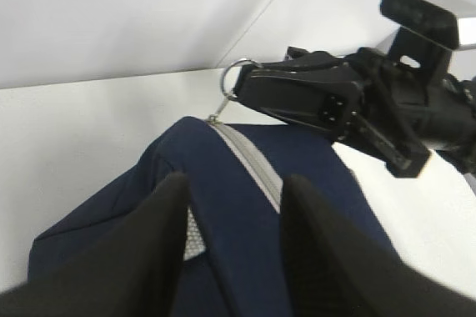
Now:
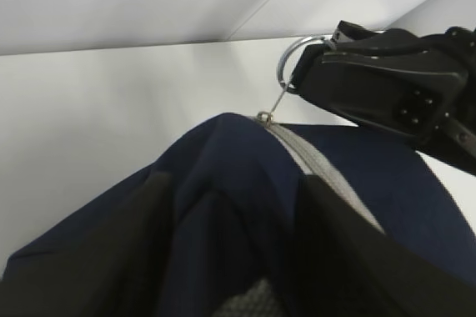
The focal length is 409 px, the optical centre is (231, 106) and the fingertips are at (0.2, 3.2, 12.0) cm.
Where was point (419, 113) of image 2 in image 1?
[335, 112]
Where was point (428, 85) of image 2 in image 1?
[335, 91]
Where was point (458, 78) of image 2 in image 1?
[356, 85]
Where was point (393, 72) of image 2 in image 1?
[307, 82]
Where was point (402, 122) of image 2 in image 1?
[323, 120]
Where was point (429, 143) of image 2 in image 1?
[348, 136]
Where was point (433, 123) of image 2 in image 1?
[344, 120]
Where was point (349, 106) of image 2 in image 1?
[280, 109]
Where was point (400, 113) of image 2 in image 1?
[323, 114]
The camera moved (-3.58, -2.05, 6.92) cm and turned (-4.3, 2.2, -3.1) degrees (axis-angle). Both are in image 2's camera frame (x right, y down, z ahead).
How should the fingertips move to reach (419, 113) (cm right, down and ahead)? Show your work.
Match in image 1: (335, 112)
Lens distortion: small
With the camera's turn undone = (335, 112) rotated by (4.3, -2.2, 3.1) degrees = (319, 87)
Shift in x = 319 − 419 = -100 px
Pixels from centre = 319 − 231 = 88 px
Depth = (focal length × move right − pixels from centre × move ahead) ÷ shift = (409 × (-3.58) − 88 × 6.92) ÷ (-100) = (-1464.22 − 608.96) ÷ (-100) = -2073.18 ÷ (-100) = 20.7 cm
Right of the camera = (x − centre x) × depth ÷ focal length = (419 − 231) × 20.7 ÷ 409 = 9.5 cm
Down from the camera = (y − centre y) × depth ÷ focal length = (113 − 106) × 20.7 ÷ 409 = 0.4 cm
Offset = (right, down, depth) − fingertips = (9.5, 0.4, 20.7) − (0.2, 3.2, 12.0) = (9.3, -2.8, 8.7) cm
Between the fingers? no
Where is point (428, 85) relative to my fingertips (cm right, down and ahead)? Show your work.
Match in image 1: (335, 91)
Lens distortion: small
With the camera's turn undone = (335, 91) rotated by (4.3, -2.2, 3.1) degrees = (320, 66)
Shift in x = 320 − 428 = -108 px
Pixels from centre = 320 − 231 = 89 px
Depth = (focal length × move right − pixels from centre × move ahead) ÷ shift = (409 × (-3.58) − 89 × 6.92) ÷ (-108) = (-1464.22 − 615.88) ÷ (-108) = -2080.1 ÷ (-108) = 19.3 cm
Right of the camera = (x − centre x) × depth ÷ focal length = (428 − 231) × 19.3 ÷ 409 = 9.3 cm
Down from the camera = (y − centre y) × depth ÷ focal length = (85 − 106) × 19.3 ÷ 409 = -1.0 cm
Offset = (right, down, depth) − fingertips = (9.3, -1.0, 19.3) − (0.2, 3.2, 12.0) = (9.1, -4.2, 7.3) cm
Between the fingers? no
